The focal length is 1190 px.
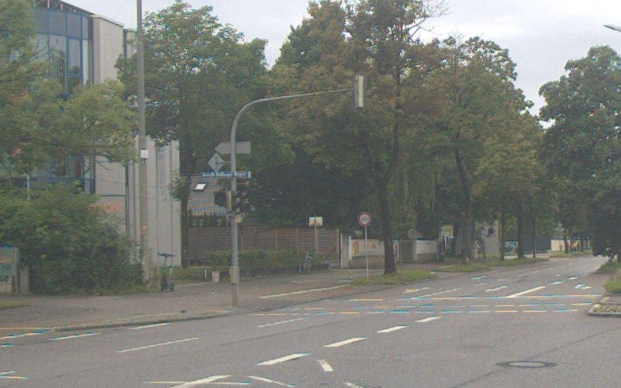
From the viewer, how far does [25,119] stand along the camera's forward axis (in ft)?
103

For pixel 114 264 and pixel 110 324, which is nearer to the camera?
pixel 110 324

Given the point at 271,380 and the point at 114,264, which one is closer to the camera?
the point at 271,380

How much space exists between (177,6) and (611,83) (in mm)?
22290

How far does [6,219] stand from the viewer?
138ft

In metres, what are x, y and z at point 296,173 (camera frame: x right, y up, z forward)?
(-0.74, 1.13, 69.60)

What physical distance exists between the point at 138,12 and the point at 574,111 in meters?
26.6

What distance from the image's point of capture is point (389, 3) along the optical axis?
51.0 meters

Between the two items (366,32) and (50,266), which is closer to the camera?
(50,266)

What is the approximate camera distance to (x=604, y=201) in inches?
2271

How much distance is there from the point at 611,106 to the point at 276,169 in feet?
67.2

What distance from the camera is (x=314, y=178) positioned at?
229 ft

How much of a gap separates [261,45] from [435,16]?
10.6 m

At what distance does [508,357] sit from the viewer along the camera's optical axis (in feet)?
50.7

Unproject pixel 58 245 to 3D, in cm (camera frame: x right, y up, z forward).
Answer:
(-837, -167, 4107)

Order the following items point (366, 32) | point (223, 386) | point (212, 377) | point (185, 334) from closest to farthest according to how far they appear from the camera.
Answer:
1. point (223, 386)
2. point (212, 377)
3. point (185, 334)
4. point (366, 32)

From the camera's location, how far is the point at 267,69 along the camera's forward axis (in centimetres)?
6001

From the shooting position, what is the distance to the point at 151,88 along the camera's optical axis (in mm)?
50540

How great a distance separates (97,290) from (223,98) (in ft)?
45.1

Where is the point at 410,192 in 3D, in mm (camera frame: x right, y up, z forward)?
(6485, 115, 77093)

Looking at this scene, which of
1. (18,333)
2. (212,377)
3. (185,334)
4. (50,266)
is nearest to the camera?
(212,377)

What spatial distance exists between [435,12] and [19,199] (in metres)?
19.2

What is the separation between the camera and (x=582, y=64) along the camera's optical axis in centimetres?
6087
